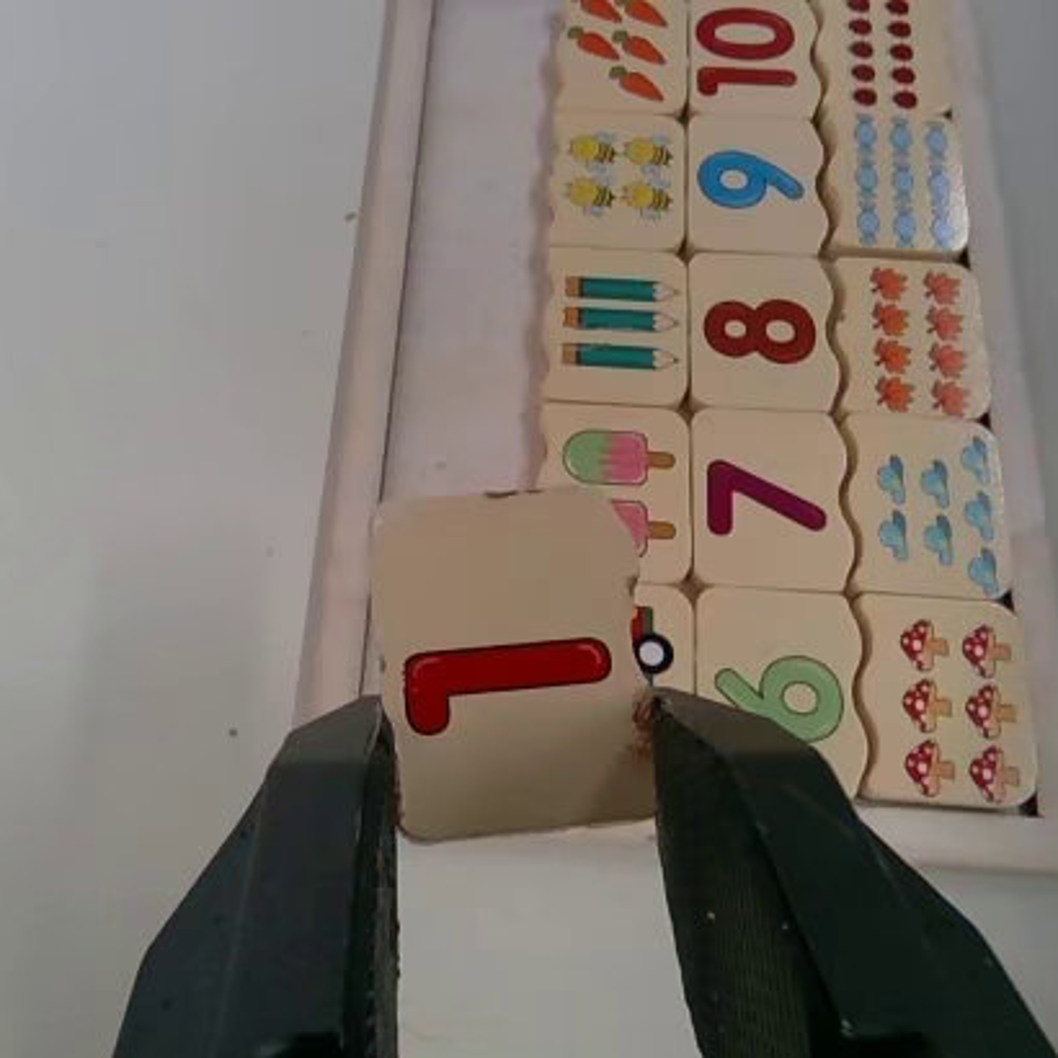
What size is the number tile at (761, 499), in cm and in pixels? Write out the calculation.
True size ≈ 2.6 cm
Endpoints: (695, 499), (839, 499)
Size in the image = 839 − 695 = 144 px
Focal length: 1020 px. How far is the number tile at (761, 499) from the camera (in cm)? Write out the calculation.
Depth = focal length × true size / size in the image = 1020 × 2.6 / 144 = 18.4 cm
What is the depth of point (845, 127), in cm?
21.1
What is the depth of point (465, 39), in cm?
22.6
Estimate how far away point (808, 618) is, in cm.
17.5
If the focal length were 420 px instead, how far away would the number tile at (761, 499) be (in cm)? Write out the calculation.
Depth = focal length × true size / size in the image = 420 × 2.6 / 144 = 7.6 cm
